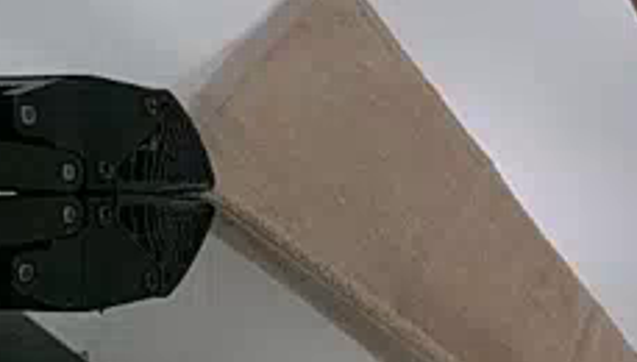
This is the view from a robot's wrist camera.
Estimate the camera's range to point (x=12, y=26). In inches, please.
13 in.
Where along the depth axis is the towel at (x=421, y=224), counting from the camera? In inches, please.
Around 17 in.
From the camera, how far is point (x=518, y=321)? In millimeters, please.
Approximately 477 mm.
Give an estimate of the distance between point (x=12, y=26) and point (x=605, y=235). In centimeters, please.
I'd say 51 cm.
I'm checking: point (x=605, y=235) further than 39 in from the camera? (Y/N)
N
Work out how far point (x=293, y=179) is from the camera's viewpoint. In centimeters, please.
Looks like 39 cm.
